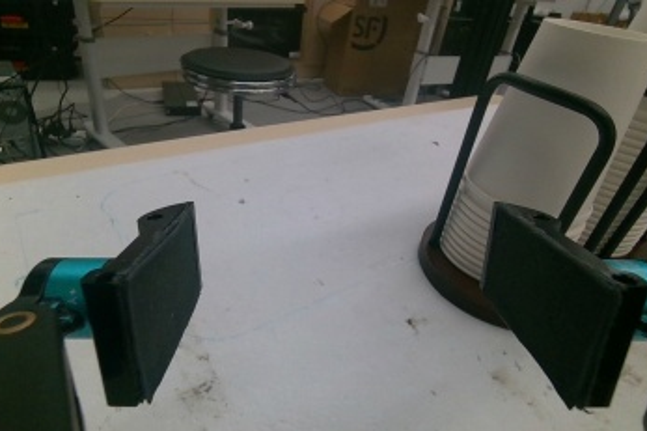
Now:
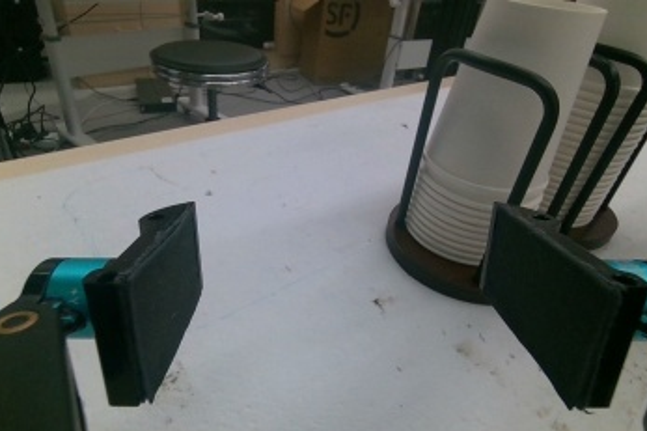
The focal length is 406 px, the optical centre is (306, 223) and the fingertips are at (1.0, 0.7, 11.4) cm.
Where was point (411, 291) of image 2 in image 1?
[445, 314]
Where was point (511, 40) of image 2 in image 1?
[564, 66]
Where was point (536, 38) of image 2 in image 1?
[590, 65]
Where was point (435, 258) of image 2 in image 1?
[470, 280]
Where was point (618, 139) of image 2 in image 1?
out of view
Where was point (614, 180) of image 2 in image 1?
out of view
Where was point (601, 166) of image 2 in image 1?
out of view
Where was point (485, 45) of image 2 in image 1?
[536, 70]
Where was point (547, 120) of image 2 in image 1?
[602, 146]
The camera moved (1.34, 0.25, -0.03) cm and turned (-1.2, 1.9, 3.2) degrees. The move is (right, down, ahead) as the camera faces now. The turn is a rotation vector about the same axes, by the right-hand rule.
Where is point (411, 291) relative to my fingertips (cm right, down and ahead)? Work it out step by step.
Same point in image 1: (445, 314)
Lens distortion: small
Without the rotation = (445, 314) rotated by (1.2, -1.9, -3.2) degrees = (434, 297)
Parallax in x = 434 - 411 = 23 px
Pixels from centre = 434 - 306 = 128 px
Depth = (focal length · move right - pixels from centre · move ahead) / parallax = (406 · 1.34 - 128 · (-0.03)) / 23 = (544.04 - (-3.84)) / 23 = 547.88 / 23 = 23.8 cm
Right of the camera = (x - centre x) · depth / focal length = (411 - 306) · 23.8 / 406 = 6.2 cm
Down from the camera = (y - centre y) · depth / focal length = (291 - 223) · 23.8 / 406 = 4.0 cm
From the fingertips = (right, down, depth) - fingertips = (6.2, 4.0, 23.8) - (1.0, 0.7, 11.4) = (5.2, 3.3, 12.4) cm
Between the fingers? no
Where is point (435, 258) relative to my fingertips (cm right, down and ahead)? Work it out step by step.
Same point in image 1: (470, 280)
Lens distortion: small
Without the rotation = (470, 280) rotated by (1.2, -1.9, -3.2) degrees = (457, 262)
Parallax in x = 457 - 435 = 22 px
Pixels from centre = 457 - 306 = 151 px
Depth = (focal length · move right - pixels from centre · move ahead) / parallax = (406 · 1.34 - 151 · (-0.03)) / 22 = (544.04 - (-4.53)) / 22 = 548.57 / 22 = 24.9 cm
Right of the camera = (x - centre x) · depth / focal length = (435 - 306) · 24.9 / 406 = 7.9 cm
Down from the camera = (y - centre y) · depth / focal length = (258 - 223) · 24.9 / 406 = 2.1 cm
From the fingertips = (right, down, depth) - fingertips = (7.9, 2.1, 24.9) - (1.0, 0.7, 11.4) = (6.9, 1.4, 13.5) cm
Between the fingers? no
